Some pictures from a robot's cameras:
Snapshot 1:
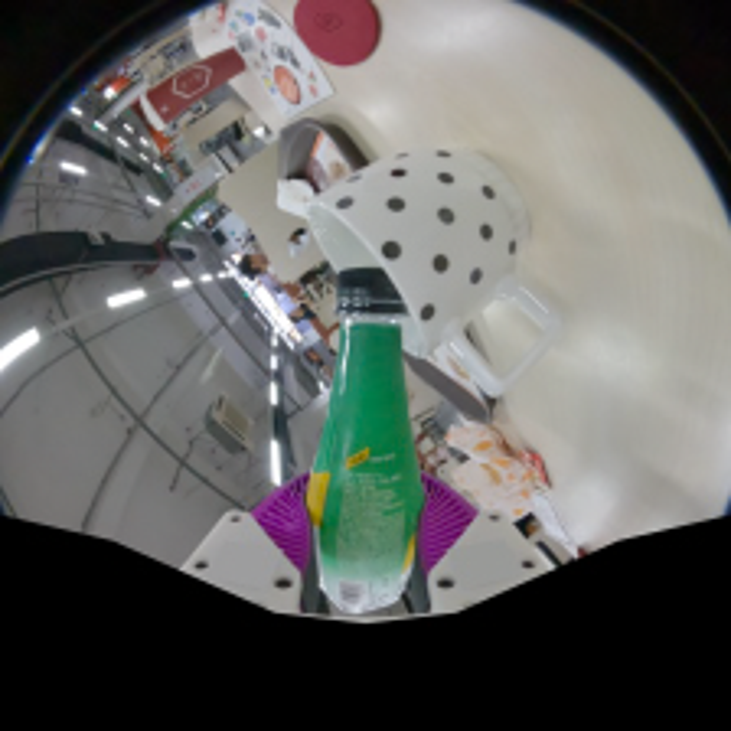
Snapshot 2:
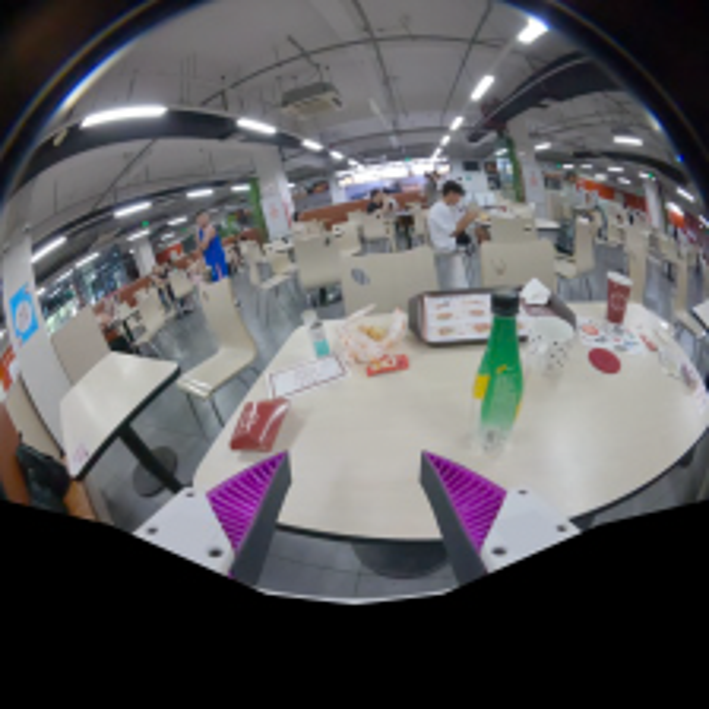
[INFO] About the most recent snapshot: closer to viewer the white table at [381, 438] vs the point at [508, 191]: The white table at [381, 438].
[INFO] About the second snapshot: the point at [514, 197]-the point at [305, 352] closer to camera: The point at [305, 352].
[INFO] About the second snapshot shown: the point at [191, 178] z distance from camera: 197.5 inches.
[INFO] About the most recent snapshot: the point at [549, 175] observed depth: 172.0 inches.
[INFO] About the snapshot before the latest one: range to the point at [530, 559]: 2.3 inches.
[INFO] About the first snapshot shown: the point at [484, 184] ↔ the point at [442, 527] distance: 5.4 inches.
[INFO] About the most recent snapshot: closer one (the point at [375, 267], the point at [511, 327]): The point at [511, 327].
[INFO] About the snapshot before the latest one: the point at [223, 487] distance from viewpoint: 152.7 inches.
